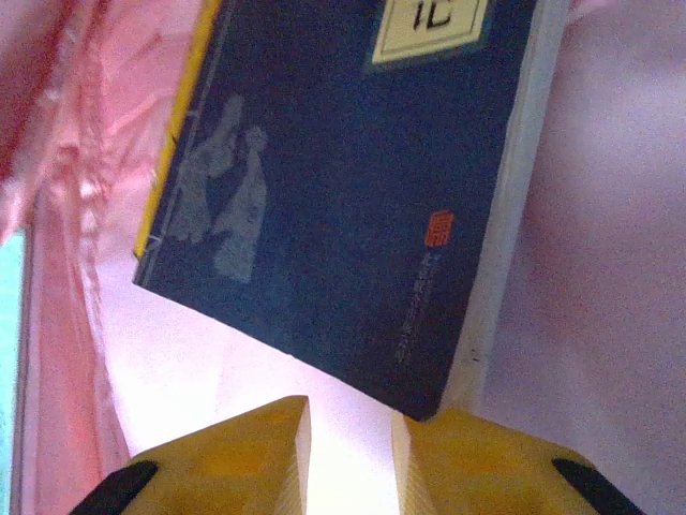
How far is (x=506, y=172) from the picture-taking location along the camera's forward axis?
0.081 m

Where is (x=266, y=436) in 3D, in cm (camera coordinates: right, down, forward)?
(-1.4, 3.0, 7.3)

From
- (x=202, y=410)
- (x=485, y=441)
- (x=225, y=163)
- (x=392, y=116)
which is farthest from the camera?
(x=202, y=410)

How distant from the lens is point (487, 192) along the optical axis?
0.082 m

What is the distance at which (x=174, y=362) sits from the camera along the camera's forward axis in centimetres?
18.1

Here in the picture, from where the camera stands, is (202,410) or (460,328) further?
(202,410)

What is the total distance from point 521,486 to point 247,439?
0.144ft

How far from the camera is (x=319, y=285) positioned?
0.098m

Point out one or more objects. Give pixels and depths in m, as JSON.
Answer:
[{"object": "dark blue book", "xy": [343, 182], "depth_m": 0.098}]

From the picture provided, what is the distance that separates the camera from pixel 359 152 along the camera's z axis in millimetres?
97

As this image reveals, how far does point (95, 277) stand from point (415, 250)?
0.183m

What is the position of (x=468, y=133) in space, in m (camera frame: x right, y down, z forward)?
(0.025, -0.026, 0.085)

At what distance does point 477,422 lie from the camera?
76 millimetres

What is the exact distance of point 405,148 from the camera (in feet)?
0.299

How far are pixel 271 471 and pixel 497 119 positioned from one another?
0.075m

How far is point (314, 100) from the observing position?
10.6cm

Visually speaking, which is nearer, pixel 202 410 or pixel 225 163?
pixel 225 163

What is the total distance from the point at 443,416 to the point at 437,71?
0.233 ft
